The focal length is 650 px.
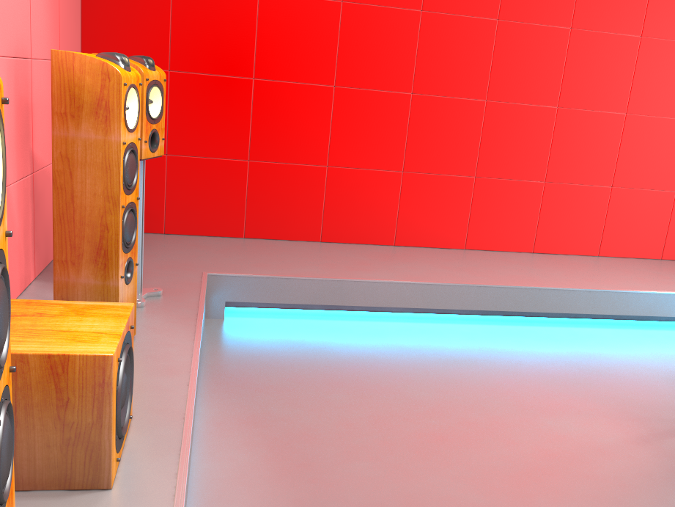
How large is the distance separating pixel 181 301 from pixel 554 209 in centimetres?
273

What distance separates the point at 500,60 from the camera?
414cm

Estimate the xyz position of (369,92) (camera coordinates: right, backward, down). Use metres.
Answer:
(0.20, -4.06, -1.01)

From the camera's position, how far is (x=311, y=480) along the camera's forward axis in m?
2.15

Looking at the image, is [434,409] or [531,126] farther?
[531,126]

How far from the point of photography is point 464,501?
2.12 metres

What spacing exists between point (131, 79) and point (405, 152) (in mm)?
2331

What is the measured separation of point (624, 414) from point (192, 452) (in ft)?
6.04

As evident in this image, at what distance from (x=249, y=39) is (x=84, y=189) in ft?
6.66

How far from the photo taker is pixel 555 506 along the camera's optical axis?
2141 mm

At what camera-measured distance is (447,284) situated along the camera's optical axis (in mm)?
3621

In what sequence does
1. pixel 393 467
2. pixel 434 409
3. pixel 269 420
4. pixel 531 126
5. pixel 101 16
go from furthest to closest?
pixel 531 126
pixel 101 16
pixel 434 409
pixel 269 420
pixel 393 467

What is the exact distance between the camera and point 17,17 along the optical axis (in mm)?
2592

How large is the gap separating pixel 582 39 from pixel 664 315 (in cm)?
181

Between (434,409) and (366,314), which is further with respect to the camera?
(366,314)

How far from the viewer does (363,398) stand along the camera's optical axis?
2.75 meters

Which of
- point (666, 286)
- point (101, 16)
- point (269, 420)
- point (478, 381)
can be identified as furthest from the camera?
point (666, 286)

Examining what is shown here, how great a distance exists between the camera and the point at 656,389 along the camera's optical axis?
3119 millimetres

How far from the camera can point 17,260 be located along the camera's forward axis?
9.07ft

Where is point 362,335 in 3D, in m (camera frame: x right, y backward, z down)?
(0.13, -3.43, 0.43)

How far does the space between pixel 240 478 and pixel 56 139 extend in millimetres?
1261

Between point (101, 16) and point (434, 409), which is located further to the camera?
point (101, 16)

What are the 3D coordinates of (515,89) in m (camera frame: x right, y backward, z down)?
(1.16, -4.21, -1.06)
